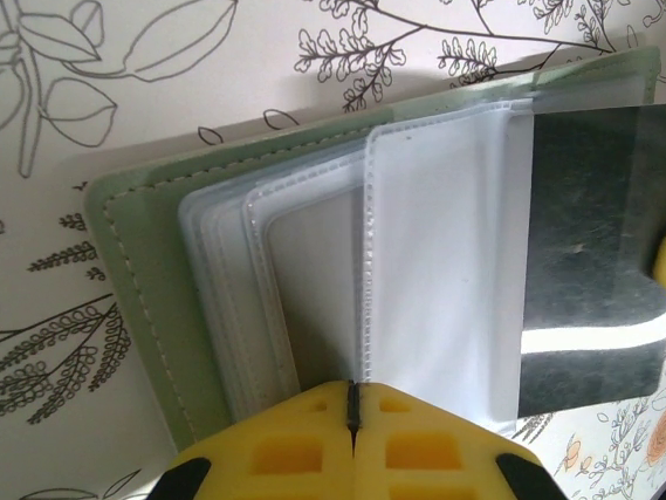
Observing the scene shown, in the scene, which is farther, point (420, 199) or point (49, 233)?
point (420, 199)

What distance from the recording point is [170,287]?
79 millimetres

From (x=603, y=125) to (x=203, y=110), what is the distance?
9.0 centimetres

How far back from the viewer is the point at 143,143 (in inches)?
2.80

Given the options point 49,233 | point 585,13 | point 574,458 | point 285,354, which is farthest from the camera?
point 574,458

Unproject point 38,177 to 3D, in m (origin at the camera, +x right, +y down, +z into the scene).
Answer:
(-0.042, -0.010, 0.065)

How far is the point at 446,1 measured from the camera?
3.68 inches

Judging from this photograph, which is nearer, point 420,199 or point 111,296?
point 111,296

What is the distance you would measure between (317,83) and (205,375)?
58mm

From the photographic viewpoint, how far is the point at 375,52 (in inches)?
3.47

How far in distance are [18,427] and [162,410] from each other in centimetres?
2.2

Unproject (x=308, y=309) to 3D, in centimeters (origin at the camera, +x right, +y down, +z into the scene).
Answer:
(-0.5, 1.2, 9.2)

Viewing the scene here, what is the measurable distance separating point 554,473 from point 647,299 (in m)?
0.101

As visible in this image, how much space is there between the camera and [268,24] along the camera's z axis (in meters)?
0.076

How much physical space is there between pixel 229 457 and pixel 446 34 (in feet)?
0.296

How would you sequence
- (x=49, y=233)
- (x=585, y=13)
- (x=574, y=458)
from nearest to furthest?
(x=49, y=233)
(x=585, y=13)
(x=574, y=458)

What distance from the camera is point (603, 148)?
0.348ft

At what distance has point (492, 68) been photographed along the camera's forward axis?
0.105m

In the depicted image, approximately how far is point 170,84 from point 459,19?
64mm

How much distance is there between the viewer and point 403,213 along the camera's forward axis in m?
0.097

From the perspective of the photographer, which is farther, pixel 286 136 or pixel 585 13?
pixel 585 13

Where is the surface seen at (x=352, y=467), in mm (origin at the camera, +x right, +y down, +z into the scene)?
(3, 29, 61)

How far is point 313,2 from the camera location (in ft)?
0.258
